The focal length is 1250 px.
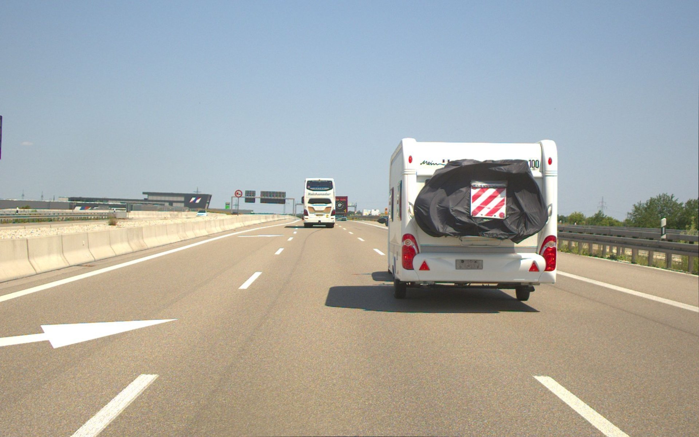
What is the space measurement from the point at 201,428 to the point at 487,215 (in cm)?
845

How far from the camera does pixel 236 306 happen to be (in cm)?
1888

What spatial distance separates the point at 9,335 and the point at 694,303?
11.2 meters

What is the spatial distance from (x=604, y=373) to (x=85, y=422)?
202 inches

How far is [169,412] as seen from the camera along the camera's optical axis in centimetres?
914

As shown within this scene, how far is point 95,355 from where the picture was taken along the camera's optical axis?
1257 centimetres

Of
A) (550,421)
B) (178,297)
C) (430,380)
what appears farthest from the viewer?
(178,297)

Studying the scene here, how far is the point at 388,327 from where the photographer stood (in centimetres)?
1579

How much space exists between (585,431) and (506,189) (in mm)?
8057

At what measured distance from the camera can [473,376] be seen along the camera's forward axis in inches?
445

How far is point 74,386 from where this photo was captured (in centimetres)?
1047

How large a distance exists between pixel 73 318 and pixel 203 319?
1.78 metres

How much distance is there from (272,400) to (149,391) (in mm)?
1062

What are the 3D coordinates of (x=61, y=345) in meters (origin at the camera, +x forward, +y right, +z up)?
(13.60, -3.11, -1.42)

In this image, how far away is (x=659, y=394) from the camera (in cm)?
1035

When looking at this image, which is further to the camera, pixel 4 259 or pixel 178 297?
pixel 4 259

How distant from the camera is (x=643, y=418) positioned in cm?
911

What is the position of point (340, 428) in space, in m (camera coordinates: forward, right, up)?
(8.57, -0.04, -1.46)

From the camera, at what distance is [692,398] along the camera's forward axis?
10.1 m

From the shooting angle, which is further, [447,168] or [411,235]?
[411,235]

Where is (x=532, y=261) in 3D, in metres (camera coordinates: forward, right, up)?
(16.88, 2.51, -0.63)

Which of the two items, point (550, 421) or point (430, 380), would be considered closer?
point (550, 421)

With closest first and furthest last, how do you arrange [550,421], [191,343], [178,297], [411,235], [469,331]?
[550,421]
[191,343]
[469,331]
[411,235]
[178,297]
